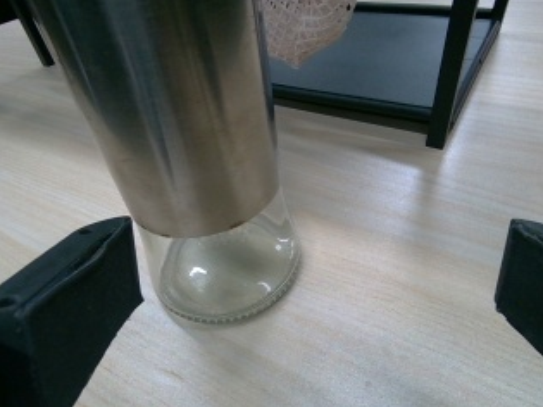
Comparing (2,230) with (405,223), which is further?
(2,230)

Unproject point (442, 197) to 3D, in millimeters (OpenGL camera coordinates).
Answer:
(89, 3, -193)

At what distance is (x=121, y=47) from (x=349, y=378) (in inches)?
4.90

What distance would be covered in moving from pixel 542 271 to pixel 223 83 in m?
0.09

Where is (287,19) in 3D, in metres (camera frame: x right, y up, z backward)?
(0.008, 0.093, -0.189)

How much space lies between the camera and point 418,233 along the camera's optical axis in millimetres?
176

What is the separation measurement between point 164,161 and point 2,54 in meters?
0.46

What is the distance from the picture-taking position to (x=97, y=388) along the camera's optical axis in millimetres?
140

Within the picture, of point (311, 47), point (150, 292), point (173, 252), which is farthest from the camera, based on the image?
point (311, 47)

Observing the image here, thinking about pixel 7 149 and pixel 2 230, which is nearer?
pixel 2 230

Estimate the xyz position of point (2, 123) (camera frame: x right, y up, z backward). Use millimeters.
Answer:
(-217, 65, -306)

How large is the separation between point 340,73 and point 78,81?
22.4cm

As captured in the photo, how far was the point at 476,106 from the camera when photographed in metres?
0.25

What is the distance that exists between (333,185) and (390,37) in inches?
7.64

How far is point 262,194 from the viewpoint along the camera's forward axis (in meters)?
0.13

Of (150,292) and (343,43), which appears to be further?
(343,43)

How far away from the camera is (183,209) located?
118 millimetres

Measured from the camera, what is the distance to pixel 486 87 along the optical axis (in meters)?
0.27

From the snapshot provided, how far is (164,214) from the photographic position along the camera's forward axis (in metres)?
0.12

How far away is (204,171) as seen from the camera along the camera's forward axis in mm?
111

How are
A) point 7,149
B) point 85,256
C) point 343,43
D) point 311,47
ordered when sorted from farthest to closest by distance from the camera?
1. point 343,43
2. point 7,149
3. point 311,47
4. point 85,256

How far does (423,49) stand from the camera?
0.30 meters

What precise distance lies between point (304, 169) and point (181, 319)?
0.11 meters
